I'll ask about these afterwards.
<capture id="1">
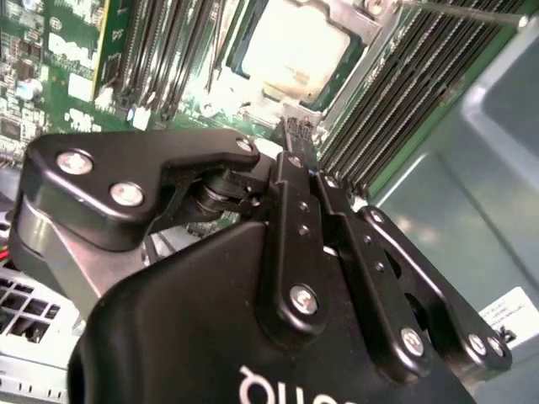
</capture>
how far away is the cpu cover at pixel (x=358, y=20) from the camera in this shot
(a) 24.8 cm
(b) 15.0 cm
b
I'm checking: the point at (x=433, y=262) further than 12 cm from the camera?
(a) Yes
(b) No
a
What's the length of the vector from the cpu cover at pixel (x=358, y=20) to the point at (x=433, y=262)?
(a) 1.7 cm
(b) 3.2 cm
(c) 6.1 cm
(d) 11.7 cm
d
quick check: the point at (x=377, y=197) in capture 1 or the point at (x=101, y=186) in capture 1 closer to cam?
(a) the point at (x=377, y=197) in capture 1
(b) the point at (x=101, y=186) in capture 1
b
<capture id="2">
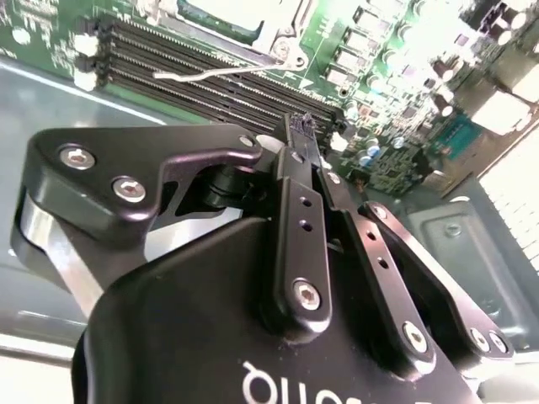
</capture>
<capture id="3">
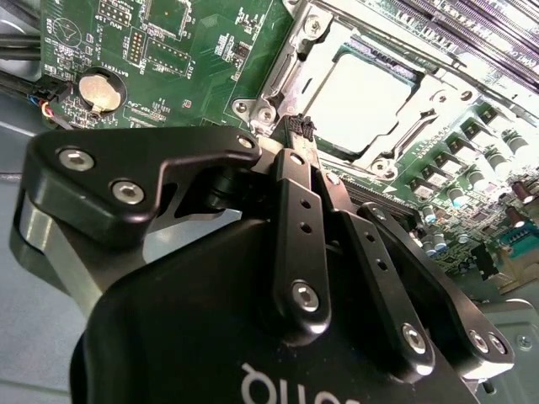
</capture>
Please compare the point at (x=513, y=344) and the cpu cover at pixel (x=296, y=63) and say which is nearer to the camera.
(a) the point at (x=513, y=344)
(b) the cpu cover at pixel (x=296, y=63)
b
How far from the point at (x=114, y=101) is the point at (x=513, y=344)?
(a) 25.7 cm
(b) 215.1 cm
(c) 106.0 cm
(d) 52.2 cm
a
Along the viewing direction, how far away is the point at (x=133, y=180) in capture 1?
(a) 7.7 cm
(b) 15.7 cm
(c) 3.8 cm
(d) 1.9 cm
a
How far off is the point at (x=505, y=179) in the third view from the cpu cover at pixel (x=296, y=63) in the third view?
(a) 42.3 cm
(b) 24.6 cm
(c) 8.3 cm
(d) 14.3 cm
d
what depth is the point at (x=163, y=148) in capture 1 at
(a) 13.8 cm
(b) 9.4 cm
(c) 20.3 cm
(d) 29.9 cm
b
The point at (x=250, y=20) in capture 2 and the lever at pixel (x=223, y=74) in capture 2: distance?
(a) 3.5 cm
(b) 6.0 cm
a
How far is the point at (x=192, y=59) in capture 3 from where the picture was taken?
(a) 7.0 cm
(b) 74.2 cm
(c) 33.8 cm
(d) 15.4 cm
d
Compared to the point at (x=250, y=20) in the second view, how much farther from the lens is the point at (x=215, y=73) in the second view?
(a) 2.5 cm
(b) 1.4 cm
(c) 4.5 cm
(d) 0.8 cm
a
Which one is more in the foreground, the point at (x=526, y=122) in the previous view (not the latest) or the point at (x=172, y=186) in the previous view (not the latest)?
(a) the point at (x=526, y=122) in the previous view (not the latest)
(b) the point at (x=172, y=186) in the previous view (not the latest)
b
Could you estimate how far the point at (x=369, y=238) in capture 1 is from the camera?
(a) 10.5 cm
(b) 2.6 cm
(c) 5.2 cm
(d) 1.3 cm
a
